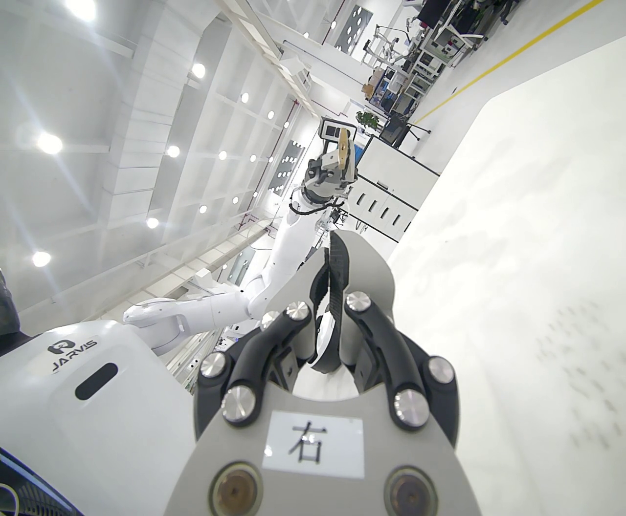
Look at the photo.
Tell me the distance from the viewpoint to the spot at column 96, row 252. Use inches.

156in

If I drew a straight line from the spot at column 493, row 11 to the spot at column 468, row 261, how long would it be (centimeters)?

493cm

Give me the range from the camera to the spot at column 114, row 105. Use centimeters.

311cm

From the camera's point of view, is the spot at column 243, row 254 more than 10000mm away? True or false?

false

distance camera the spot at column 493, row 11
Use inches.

121in

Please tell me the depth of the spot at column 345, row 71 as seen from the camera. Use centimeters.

512cm

